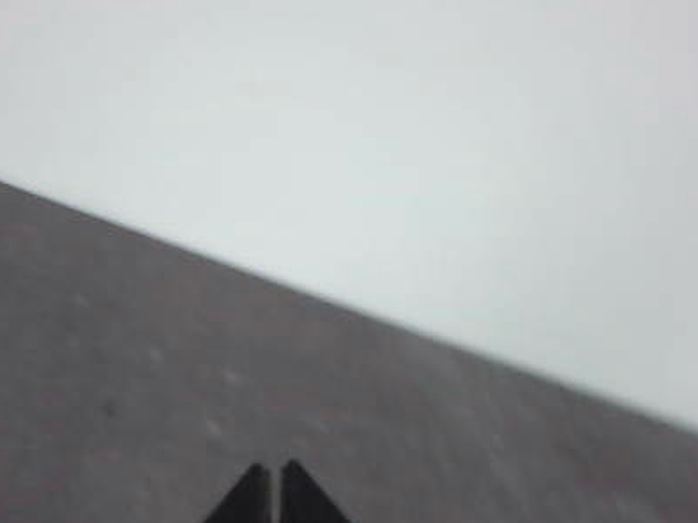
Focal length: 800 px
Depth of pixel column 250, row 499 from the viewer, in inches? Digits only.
4.2
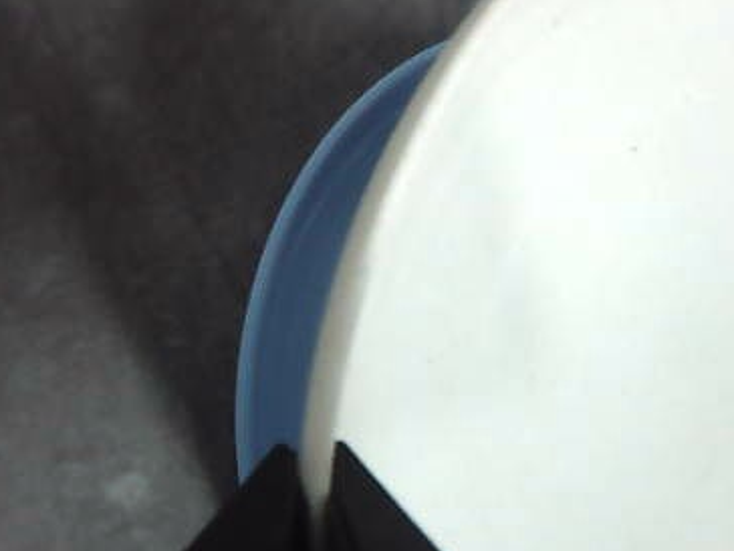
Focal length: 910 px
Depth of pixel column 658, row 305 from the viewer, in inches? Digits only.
6.4
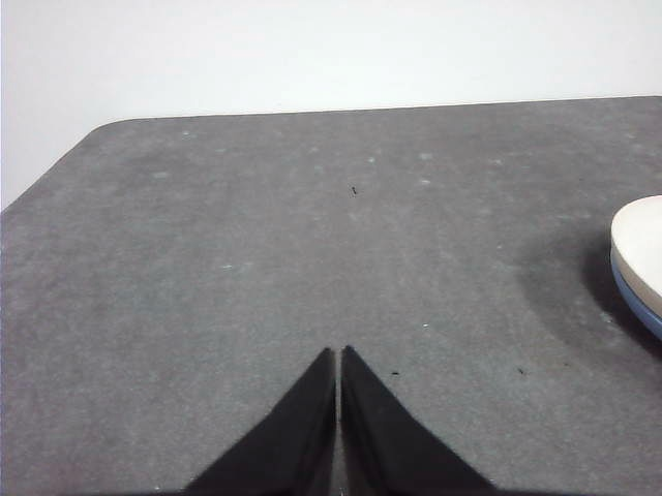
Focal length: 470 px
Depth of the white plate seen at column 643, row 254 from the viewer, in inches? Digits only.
13.6
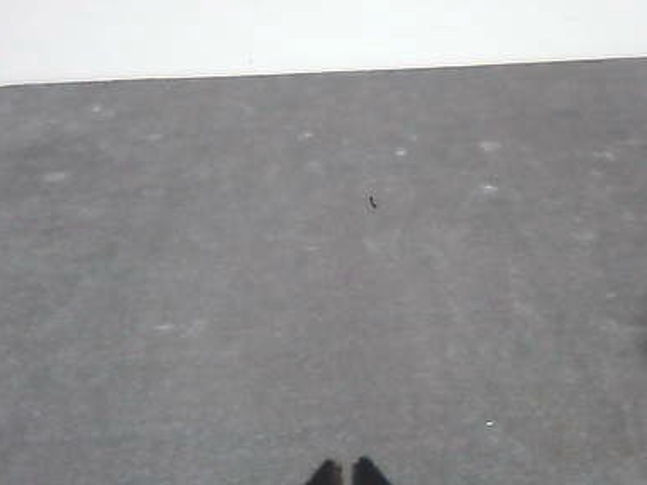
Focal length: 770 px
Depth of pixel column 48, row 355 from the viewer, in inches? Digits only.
13.8
